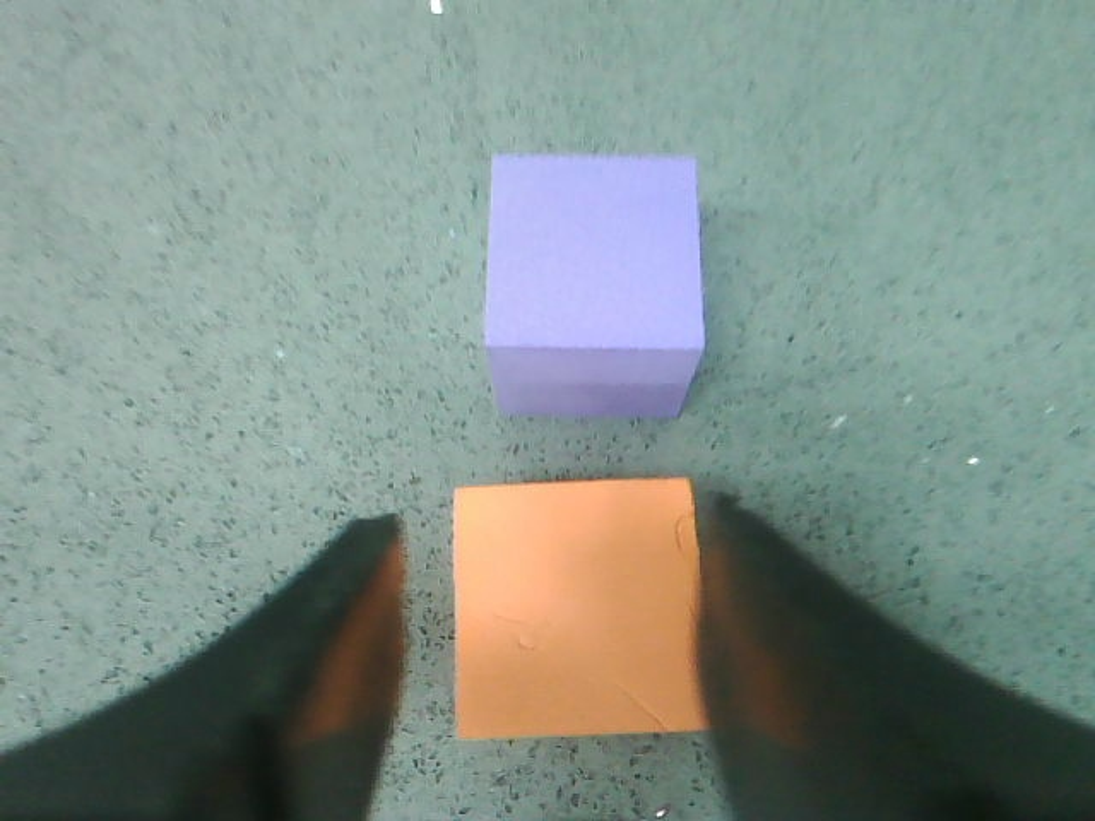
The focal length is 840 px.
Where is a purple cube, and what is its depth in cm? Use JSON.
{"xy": [594, 283], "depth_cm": 23.7}
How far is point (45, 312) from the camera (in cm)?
30.6
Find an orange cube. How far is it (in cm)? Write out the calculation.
Position in the image: (580, 606)
Edge pixels: (572, 480), (582, 733)
Apparent size = sqrt((582 - 572)^2 + (733 - 480)^2) = 253 px
Physical size: about 6.1 cm
Distance = focal length * physical size / apparent size = 840 * 6.1 / 253 = 20.3 cm
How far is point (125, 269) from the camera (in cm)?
31.2
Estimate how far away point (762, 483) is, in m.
0.278
